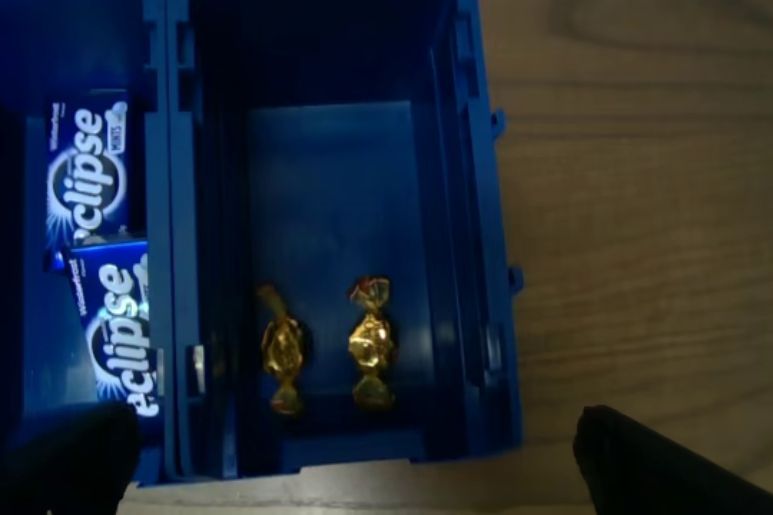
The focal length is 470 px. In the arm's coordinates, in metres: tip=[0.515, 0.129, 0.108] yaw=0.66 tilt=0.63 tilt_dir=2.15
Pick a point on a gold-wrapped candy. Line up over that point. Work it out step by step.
Gold-wrapped candy: pixel (370, 292)
Going straight down, the gripper lands at: (348, 362)
Error right in the image ≈ 0.009 m
Error up in the image ≈ 0.031 m
Image right, in the arm's axes = (cos(yaw), sin(yaw)) = (cos(0.66), sin(0.66)) = (0.790, 0.613)
Image up, in the arm's axes = (-sin(yaw), cos(yaw)) = (-0.613, 0.790)
Move = error right × image right + error up × image up = 0.009 × (0.790, 0.613) + 0.031 × (-0.613, 0.790) = (-0.012, 0.030) m
New position = tip + move = (0.515, 0.129) + (-0.012, 0.030) = (0.503, 0.159) m
Length of the move = √((-0.012)² + 0.030²) = 0.032 m
Lined up before moving (within 0.02 m)? 0.032 ≥ 0.02, so no
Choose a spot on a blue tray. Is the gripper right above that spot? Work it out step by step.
Blue tray: pixel (334, 123)
Going straight down, the gripper lands at: (348, 362)
Error right in the image ≈ -0.011 m
Error up in the image ≈ 0.112 m
Image right, in the arm's axes = (cos(yaw), sin(yaw)) = (cos(0.66), sin(0.66)) = (0.790, 0.613)
Image up, in the arm's axes = (-sin(yaw), cos(yaw)) = (-0.613, 0.790)
Move = error right × image right + error up × image up = -0.011 × (0.790, 0.613) + 0.112 × (-0.613, 0.790) = (-0.077, 0.082) m
New position = tip + move = (0.515, 0.129) + (-0.077, 0.082) = (0.438, 0.211) m
Length of the move = √((-0.077)² + 0.082²) = 0.112 m
Lined up (within 0.02 m)? 0.112 ≥ 0.02, so no
